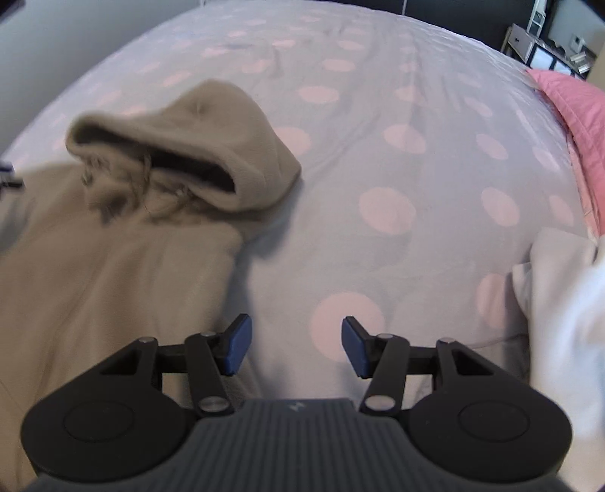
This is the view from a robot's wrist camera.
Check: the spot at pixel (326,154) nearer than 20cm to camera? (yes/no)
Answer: no
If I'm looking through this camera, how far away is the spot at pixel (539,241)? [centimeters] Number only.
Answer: 24.0
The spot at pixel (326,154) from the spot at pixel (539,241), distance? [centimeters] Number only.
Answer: 30.2
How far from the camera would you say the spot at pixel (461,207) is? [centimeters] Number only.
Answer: 33.6
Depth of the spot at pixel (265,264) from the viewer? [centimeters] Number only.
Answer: 29.7
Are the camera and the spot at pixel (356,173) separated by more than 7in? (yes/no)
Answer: yes
